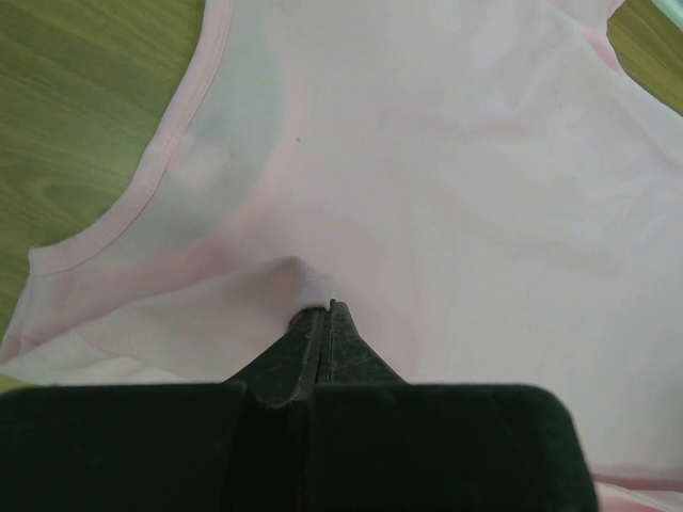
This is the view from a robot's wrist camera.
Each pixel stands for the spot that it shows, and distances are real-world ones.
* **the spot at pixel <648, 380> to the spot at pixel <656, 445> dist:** 6.2 centimetres
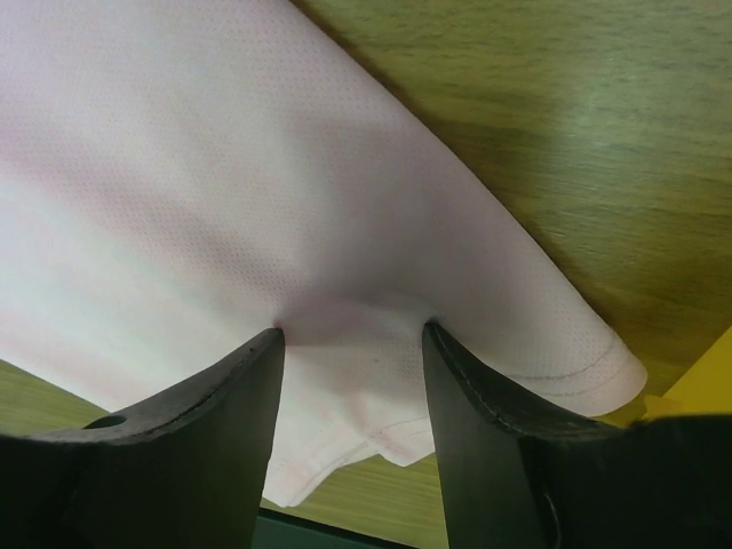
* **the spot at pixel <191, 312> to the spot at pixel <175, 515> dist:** 10.0 centimetres
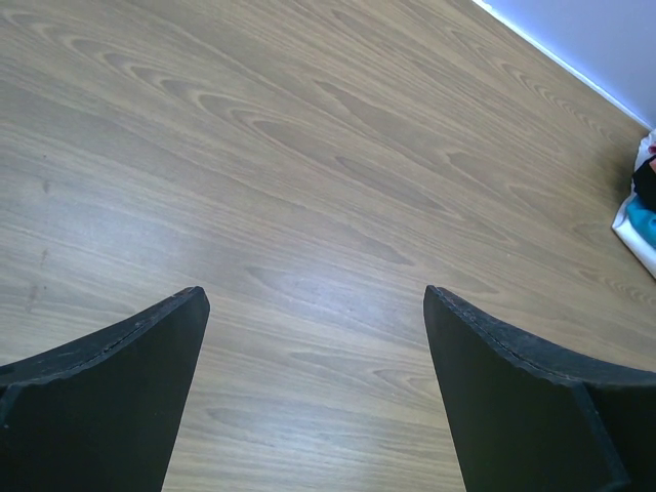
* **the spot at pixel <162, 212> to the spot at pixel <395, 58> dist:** 33.2 centimetres
